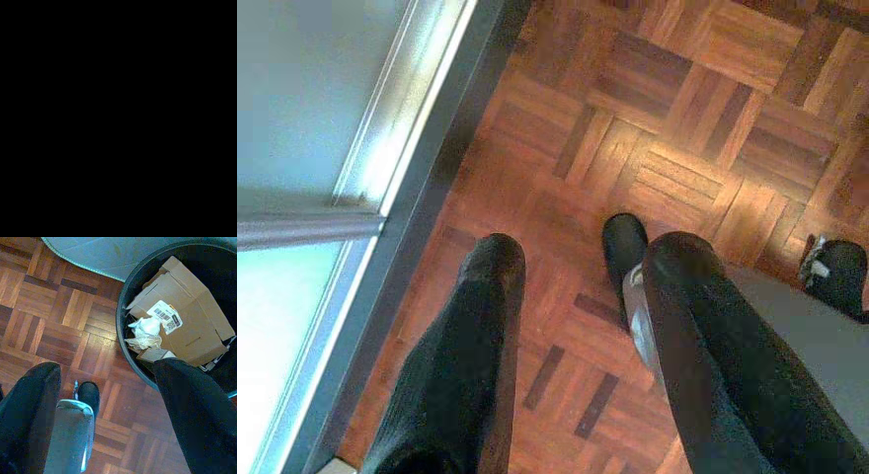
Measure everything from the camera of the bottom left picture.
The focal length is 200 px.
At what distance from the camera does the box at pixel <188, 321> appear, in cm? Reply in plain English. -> The camera is separated from the box at pixel <188, 321> by 46.0 cm.
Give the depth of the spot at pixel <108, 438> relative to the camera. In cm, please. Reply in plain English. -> From the viewpoint of this photo, the spot at pixel <108, 438> is 64.6 cm away.
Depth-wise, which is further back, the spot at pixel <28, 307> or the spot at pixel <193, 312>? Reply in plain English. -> Measured from the camera, the farther of the spot at pixel <28, 307> and the spot at pixel <193, 312> is the spot at pixel <28, 307>.
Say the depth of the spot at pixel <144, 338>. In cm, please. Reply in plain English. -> The spot at pixel <144, 338> lies at roughly 48.2 cm from the camera.
